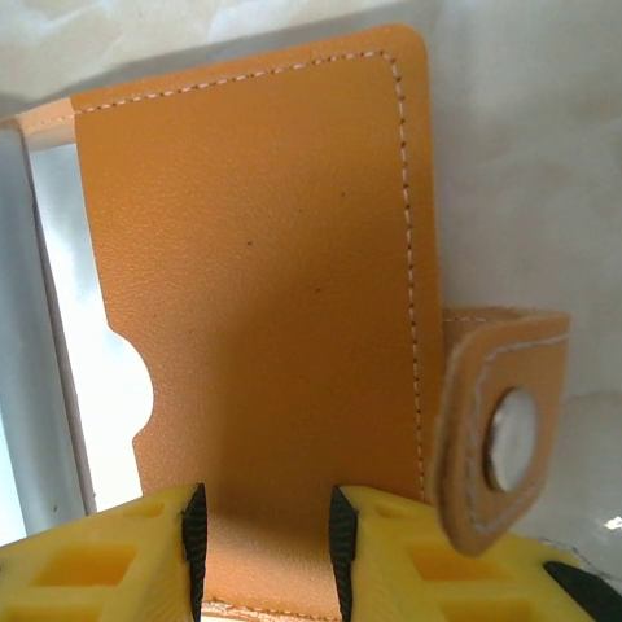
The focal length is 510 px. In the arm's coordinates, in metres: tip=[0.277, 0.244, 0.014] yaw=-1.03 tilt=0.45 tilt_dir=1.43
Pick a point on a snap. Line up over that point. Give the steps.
Snap: pixel (503, 434)
Going straight down, the gripper lands at: (271, 509)
Gap right in the picture: about 0.037 m
Gap up in the picture: about 0.022 m
Picture right, in the arm's axes = (cos(yaw), sin(yaw)) = (cos(-1.03), sin(-1.03)) = (0.515, -0.857)
Picture up, in the arm's axes = (-sin(yaw), cos(yaw)) = (0.857, 0.515)
Move = gap right * picture right + gap up * picture up = 0.037 * (0.515, -0.857) + 0.022 * (0.857, 0.515) = (0.038, -0.020) m
Goal = tip + move = (0.277, 0.244) + (0.038, -0.020) = (0.315, 0.224) m
Distance to move = sqrt(0.038^2 + (-0.020)^2) = 0.043 m
Lined up before the move (within 0.02 m)? 0.043 >= 0.02, so no
